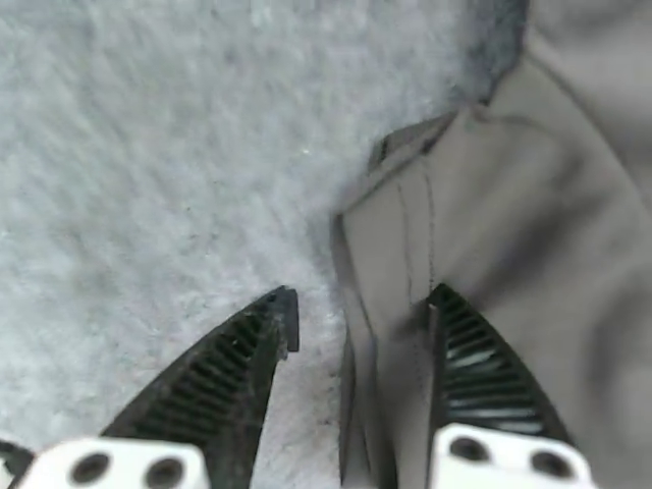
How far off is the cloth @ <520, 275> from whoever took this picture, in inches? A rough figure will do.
5

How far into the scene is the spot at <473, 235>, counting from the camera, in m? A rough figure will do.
0.11

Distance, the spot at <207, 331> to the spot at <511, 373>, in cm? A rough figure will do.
8

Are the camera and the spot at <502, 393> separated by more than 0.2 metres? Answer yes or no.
no

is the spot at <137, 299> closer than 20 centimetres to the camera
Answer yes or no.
yes

